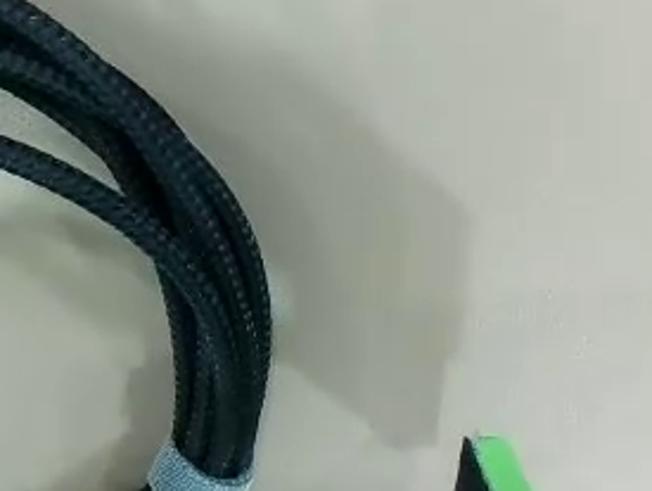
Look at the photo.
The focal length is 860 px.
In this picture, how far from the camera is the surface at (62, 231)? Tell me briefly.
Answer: About 14.1 centimeters from the camera.
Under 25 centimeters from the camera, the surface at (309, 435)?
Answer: yes
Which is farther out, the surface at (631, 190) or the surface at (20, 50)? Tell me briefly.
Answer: The surface at (631, 190) is the farther one.
